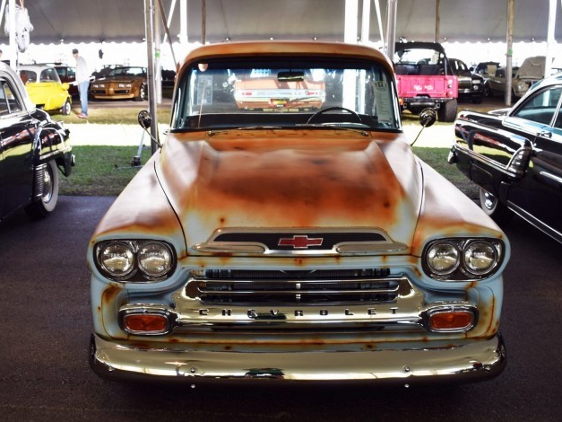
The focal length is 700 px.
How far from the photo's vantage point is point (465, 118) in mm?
7044

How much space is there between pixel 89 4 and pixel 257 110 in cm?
3452

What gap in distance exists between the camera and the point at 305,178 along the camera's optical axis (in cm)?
317

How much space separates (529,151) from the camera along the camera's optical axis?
5.64 m

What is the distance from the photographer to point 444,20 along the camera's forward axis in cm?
3780

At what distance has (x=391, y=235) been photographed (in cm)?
284

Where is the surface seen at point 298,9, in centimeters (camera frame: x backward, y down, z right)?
(-3587, -1036, 93)

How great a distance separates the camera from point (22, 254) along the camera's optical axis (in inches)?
235

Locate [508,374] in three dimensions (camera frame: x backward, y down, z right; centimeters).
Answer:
(-362, 86, 120)

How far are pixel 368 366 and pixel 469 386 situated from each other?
3.31 feet

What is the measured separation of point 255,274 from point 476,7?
36551 millimetres

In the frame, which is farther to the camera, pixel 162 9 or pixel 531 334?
pixel 162 9

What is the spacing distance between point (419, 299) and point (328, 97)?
5.60 feet

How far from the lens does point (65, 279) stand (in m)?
5.28

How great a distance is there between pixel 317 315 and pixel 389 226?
470 millimetres

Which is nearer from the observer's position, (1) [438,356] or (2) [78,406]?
(1) [438,356]

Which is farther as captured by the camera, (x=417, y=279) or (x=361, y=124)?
(x=361, y=124)

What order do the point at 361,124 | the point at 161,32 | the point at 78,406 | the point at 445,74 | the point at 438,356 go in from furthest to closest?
the point at 161,32 > the point at 445,74 > the point at 361,124 > the point at 78,406 > the point at 438,356

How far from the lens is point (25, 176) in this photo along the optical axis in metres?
6.26

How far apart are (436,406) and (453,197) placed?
1.00 meters

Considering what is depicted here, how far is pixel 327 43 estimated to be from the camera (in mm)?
4249

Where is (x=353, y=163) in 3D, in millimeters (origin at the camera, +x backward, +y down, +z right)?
(-3398, -230, 356)

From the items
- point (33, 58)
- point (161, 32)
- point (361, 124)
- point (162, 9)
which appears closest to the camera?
point (361, 124)
